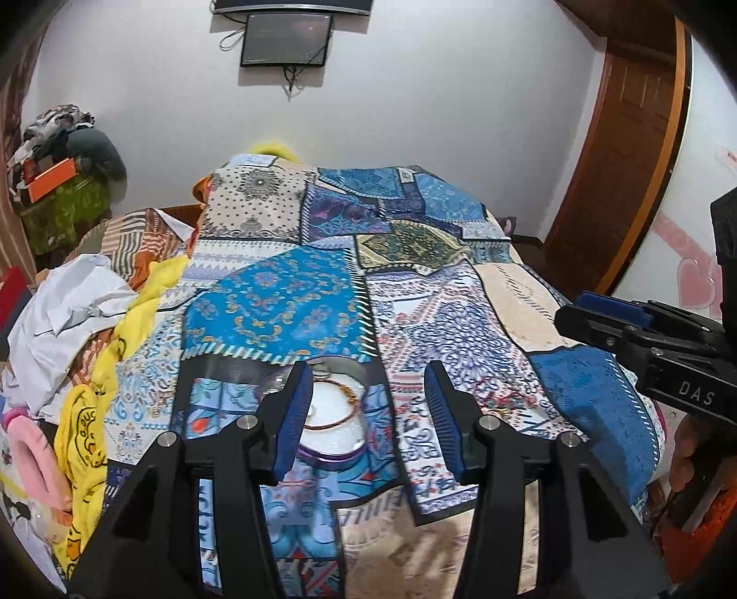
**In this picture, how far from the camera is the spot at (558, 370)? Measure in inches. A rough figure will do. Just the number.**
10

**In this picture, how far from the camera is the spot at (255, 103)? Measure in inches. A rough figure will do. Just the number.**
42

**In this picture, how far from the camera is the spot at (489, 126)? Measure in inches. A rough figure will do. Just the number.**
54

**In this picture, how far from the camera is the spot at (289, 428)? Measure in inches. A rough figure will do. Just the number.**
3

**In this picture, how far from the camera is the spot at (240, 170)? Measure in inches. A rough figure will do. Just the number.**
22

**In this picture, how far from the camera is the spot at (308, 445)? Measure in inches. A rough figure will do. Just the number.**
7

